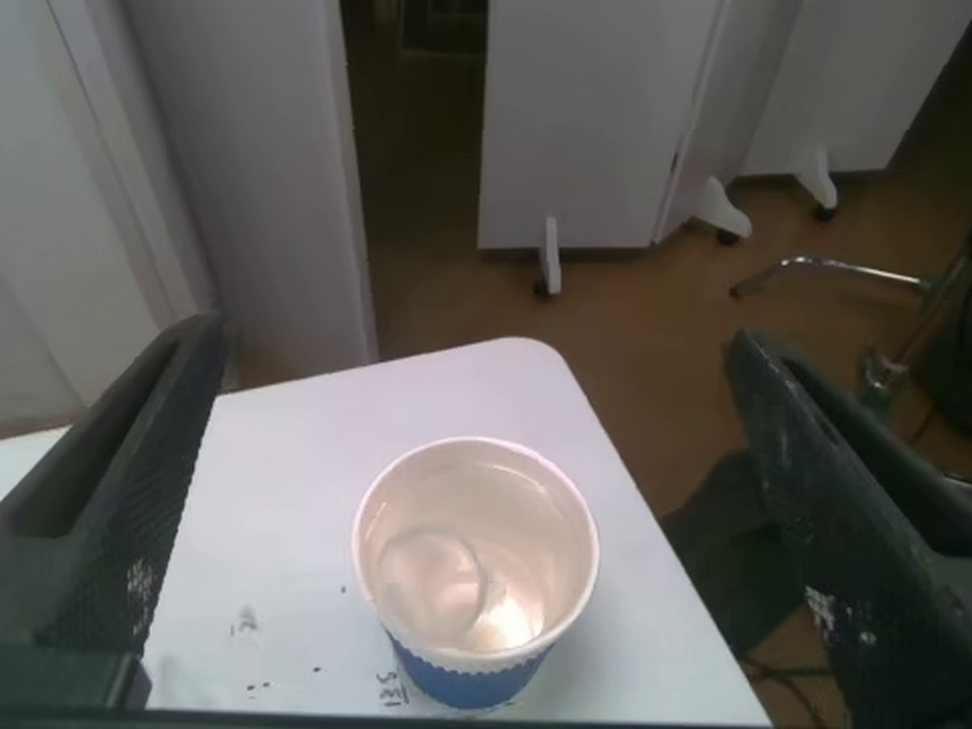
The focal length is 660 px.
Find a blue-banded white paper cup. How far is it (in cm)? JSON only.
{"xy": [476, 549], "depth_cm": 20.5}
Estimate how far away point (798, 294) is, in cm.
137.8
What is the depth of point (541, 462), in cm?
21.9
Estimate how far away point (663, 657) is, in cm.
26.2
